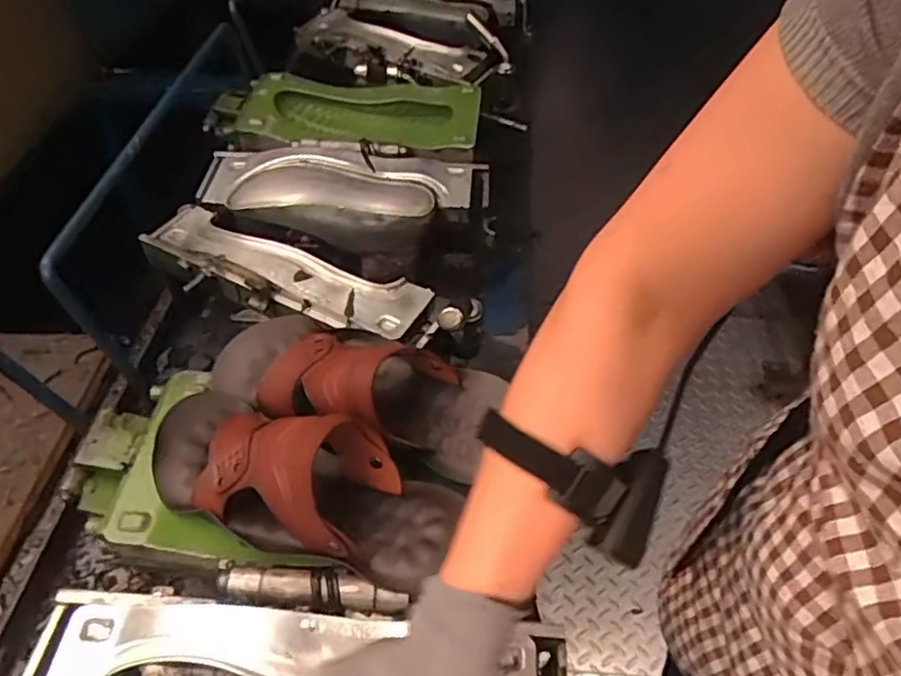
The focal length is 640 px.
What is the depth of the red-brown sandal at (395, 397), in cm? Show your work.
Opposite edges: (217, 356), (481, 453)
Physical size ≈ 24.5 cm
Size in pixels = √((481 - 217)² + (453 - 356)²) = 281 px
Distance from the camera = focal length × physical size / size in pixels = 640 × 24.5 / 281 = 55.8 cm
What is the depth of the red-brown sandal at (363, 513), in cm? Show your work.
Opposite edges: (158, 430), (444, 556)
Physical size ≈ 24.3 cm
Size in pixels = √((444 - 158)² + (556 - 430)²) = 313 px
Distance from the camera = focal length × physical size / size in pixels = 640 × 24.3 / 313 = 49.7 cm
